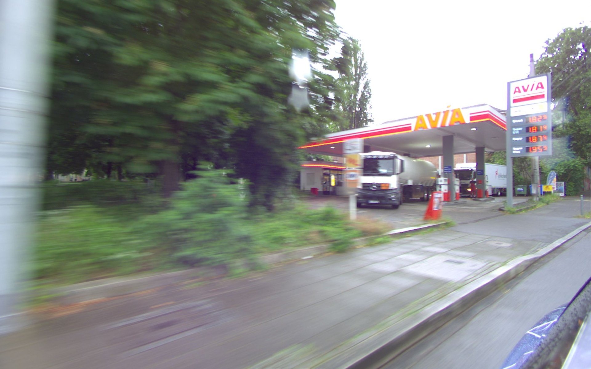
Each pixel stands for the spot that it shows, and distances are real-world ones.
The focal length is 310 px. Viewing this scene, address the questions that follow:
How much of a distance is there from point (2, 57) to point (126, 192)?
8258 mm

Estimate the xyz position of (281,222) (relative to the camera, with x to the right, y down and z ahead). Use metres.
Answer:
(-0.24, 0.95, 7.25)

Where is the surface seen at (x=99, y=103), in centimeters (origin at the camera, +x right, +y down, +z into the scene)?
(-367, -143, 585)

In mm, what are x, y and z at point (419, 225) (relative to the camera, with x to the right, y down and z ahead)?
(3741, 1244, 8924)

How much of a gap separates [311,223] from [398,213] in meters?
7.67

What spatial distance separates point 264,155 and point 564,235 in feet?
28.3

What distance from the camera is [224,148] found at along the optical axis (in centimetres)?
1085

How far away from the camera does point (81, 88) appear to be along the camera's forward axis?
5.64 metres

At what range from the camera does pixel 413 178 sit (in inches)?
837

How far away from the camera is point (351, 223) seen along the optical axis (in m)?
7.42

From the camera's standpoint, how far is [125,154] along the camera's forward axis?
5.93m

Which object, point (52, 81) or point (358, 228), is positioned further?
point (358, 228)

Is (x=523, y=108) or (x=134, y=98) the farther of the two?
(x=523, y=108)

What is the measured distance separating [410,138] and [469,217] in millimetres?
12666

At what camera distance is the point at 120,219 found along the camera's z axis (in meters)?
6.12

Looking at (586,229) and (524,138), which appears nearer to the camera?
(586,229)

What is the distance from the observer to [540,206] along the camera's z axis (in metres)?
18.8

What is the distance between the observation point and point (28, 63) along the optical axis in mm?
2852

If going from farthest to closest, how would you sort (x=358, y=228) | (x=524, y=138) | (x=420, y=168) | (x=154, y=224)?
(x=420, y=168) → (x=524, y=138) → (x=358, y=228) → (x=154, y=224)

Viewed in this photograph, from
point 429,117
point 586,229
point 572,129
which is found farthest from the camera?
point 572,129

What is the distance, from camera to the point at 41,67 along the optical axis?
301cm

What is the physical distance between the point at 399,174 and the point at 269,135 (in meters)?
11.5

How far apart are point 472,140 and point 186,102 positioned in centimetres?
2484
